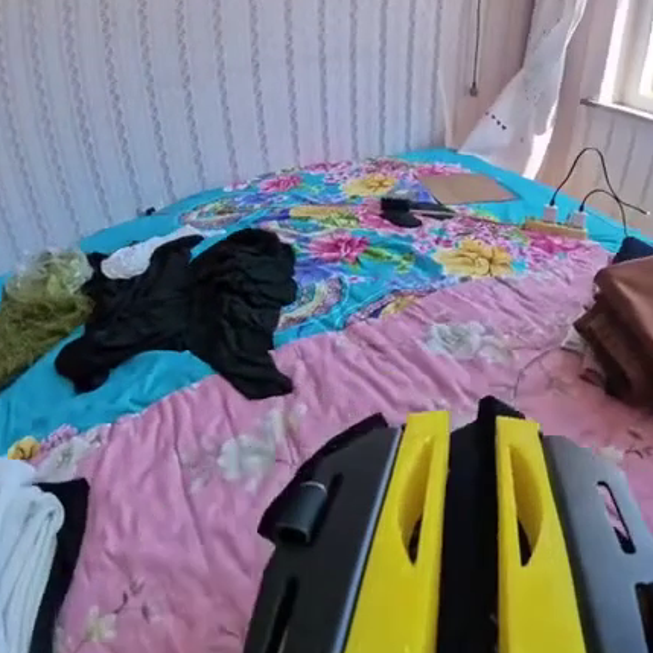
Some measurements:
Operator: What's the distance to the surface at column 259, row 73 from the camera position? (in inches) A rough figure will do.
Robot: about 67 in
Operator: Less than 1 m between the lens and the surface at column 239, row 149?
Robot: no
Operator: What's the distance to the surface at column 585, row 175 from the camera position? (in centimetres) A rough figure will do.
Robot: about 201 cm
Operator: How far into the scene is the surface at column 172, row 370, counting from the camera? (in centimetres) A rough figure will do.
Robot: about 91 cm
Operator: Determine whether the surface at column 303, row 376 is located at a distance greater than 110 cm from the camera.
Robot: no
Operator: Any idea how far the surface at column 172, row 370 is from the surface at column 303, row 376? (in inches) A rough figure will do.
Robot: about 12 in
